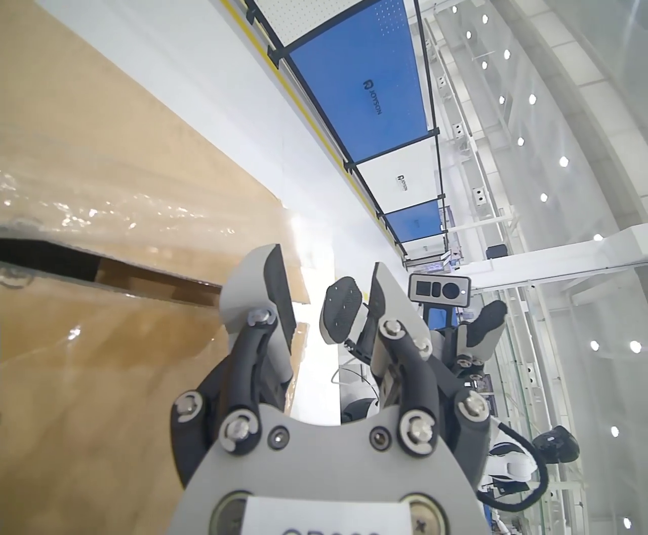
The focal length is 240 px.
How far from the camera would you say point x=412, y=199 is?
Estimated at 397.2 cm.
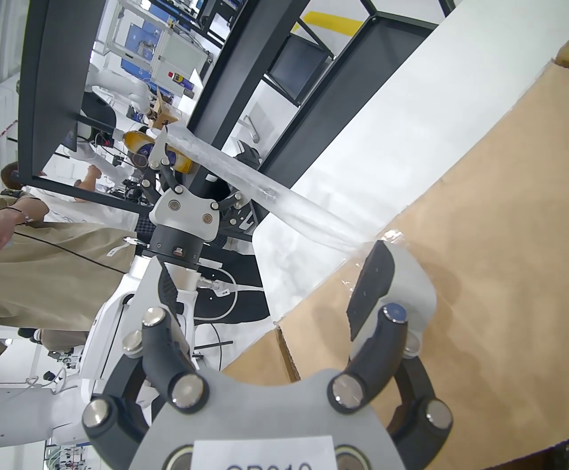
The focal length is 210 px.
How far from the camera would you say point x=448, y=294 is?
Estimated at 10.6 cm.
